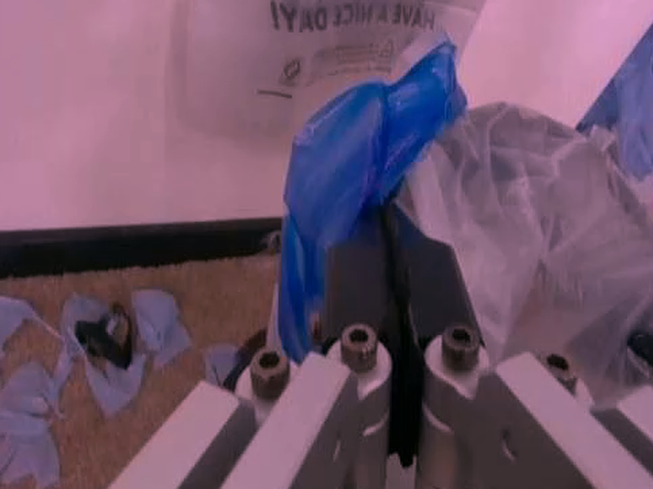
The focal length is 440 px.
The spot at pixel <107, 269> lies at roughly 486 mm from the camera.
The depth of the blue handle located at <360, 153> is 130 mm.
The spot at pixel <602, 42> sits 605 mm from the camera.
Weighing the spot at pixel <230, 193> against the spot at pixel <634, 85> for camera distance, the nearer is the spot at pixel <230, 193>.
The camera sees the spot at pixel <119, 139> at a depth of 402 mm.
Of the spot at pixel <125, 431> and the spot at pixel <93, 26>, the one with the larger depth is the spot at pixel <125, 431>.
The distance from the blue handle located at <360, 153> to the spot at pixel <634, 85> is 914 mm.
